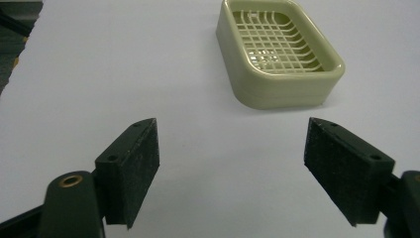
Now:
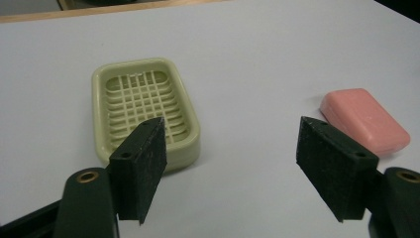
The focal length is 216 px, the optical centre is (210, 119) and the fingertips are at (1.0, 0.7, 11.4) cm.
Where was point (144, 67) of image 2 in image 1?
[266, 6]
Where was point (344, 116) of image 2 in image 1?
out of view
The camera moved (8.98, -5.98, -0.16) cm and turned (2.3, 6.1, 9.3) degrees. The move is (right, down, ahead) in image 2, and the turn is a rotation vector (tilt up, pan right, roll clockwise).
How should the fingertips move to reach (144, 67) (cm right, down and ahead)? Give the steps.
Same point in image 1: (266, 6)
Lens distortion: small
Without the rotation = (266, 6) rotated by (-2.3, -6.1, -9.3) degrees = (224, 13)
Shift in x = 224 − 144 = 80 px
Pixels from centre = 224 − 210 = 14 px
Depth = (focal length × move right − pixels from centre × move ahead) ÷ shift = (216 × 8.98 − 14 × (-0.16)) ÷ 80 = (1939.68 − (-2.24)) ÷ 80 = 1941.92 ÷ 80 = 24.3 cm
Right of the camera = (x − centre x) × depth ÷ focal length = (144 − 210) × 24.3 ÷ 216 = -7.4 cm
Down from the camera = (y − centre y) × depth ÷ focal length = (67 − 119) × 24.3 ÷ 216 = -5.9 cm
Offset = (right, down, depth) − fingertips = (-7.4, -5.9, 24.3) − (1.0, 0.7, 11.4) = (-8.4, -6.6, 12.9) cm
Would the fingertips close on that exact spot? no
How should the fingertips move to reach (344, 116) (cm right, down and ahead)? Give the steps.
Same point in image 1: out of view, so can't triangulate
Estimated depth ≈ 22.1 cm
Right of the camera ≈ 13.9 cm
Down from the camera ≈ -0.2 cm
Offset = (right, down, depth) − fingertips = (13.9, -0.2, 22.1) − (1.0, 0.7, 11.4) = (12.9, -0.9, 10.7) cm
Would the fingertips close on that exact spot? no
